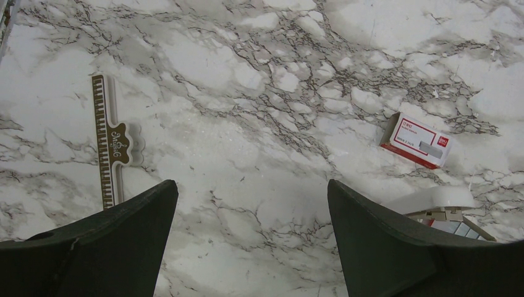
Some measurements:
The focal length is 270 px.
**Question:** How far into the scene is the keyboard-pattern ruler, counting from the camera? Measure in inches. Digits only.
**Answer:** 10.5

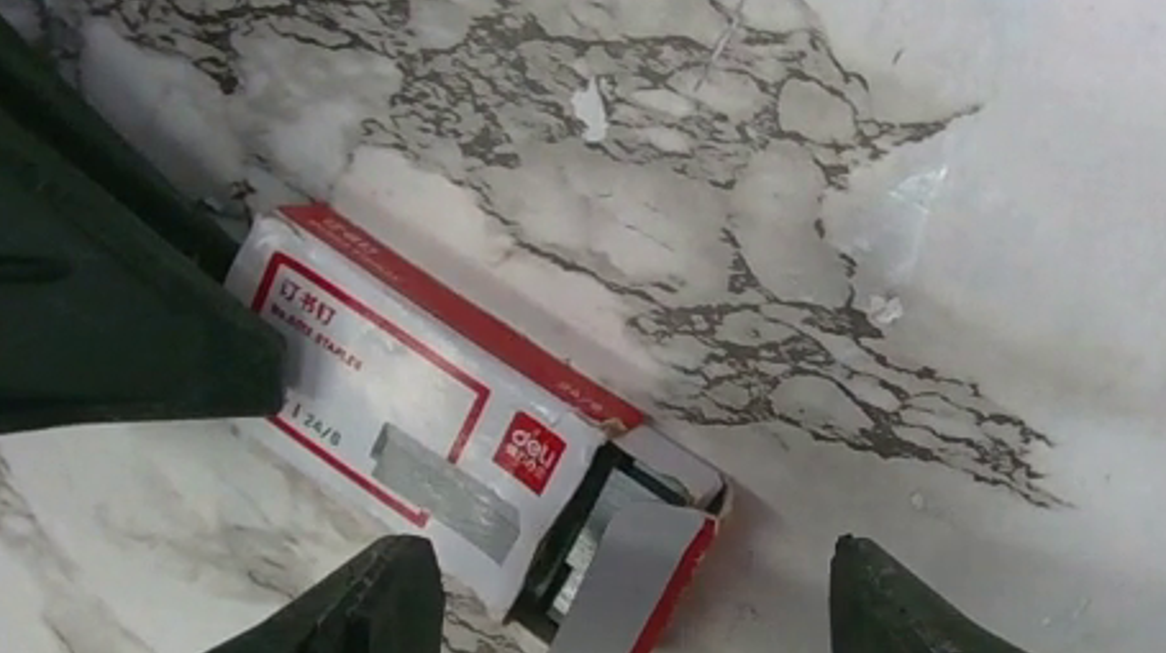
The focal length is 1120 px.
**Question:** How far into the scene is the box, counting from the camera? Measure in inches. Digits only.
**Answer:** 6.9

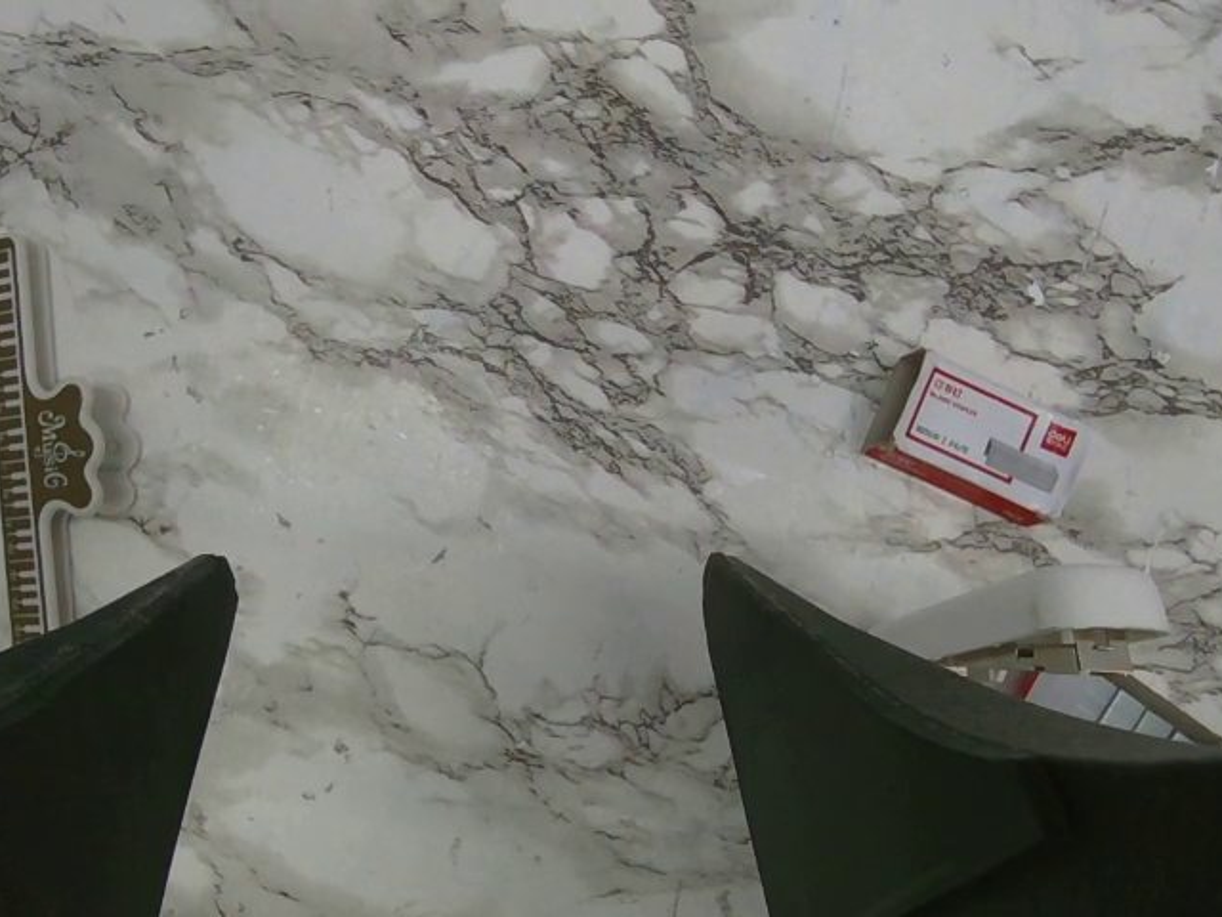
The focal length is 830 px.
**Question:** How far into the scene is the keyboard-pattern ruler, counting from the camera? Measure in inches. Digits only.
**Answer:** 10.5

